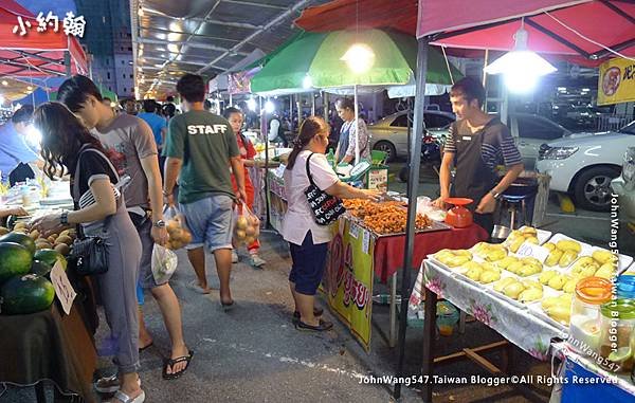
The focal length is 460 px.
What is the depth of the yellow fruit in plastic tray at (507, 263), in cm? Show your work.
Edge pixels: (498, 267), (517, 258)
Physical span ≈ 12.6 cm
Span in the image = √((517 − 498)² + (267 − 258)²) = 21 px
Distance = focal length × physical span ÷ span in the image = 460 × 12.6 ÷ 21 = 276.0 cm
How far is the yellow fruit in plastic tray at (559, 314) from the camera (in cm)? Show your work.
Edge pixels: (546, 313), (570, 313)
Physical span ≈ 11.0 cm
Span in the image = 570 − 546 = 24 px
Distance = focal length × physical span ÷ span in the image = 460 × 11.0 ÷ 24 = 210.8 cm
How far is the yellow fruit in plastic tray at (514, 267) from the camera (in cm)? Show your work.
Edge pixels: (519, 258), (511, 272)
Physical span ≈ 9.0 cm
Span in the image = √((519 − 511)² + (272 − 258)²) = 16 px
Distance = focal length × physical span ÷ span in the image = 460 × 9.0 ÷ 16 = 258.8 cm
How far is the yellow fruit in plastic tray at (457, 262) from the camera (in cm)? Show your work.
Edge pixels: (446, 264), (471, 258)
Physical span ≈ 15.6 cm
Span in the image = √((471 − 446)² + (264 − 258)²) = 26 px
Distance = focal length × physical span ÷ span in the image = 460 × 15.6 ÷ 26 = 276.0 cm
